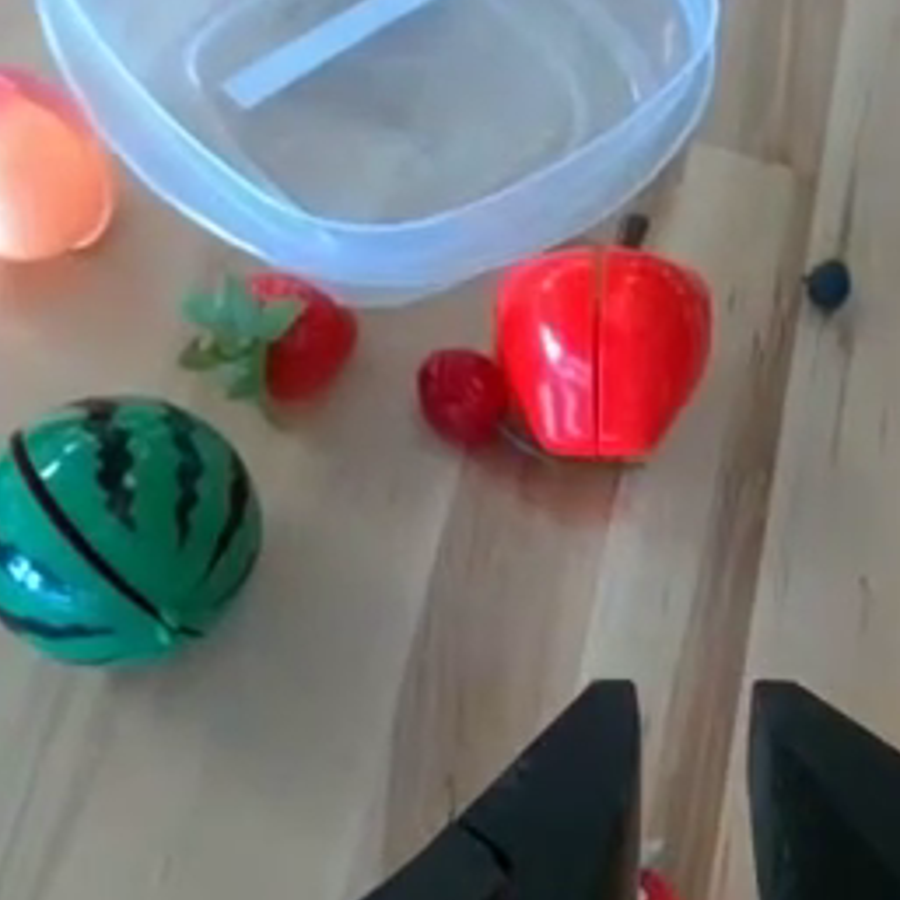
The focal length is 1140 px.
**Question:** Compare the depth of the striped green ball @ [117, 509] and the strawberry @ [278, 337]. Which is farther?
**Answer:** It's the strawberry.

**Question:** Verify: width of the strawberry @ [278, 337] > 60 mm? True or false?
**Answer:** False

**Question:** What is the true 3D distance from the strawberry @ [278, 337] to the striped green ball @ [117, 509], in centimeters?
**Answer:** Somewhere around 7.2 cm.

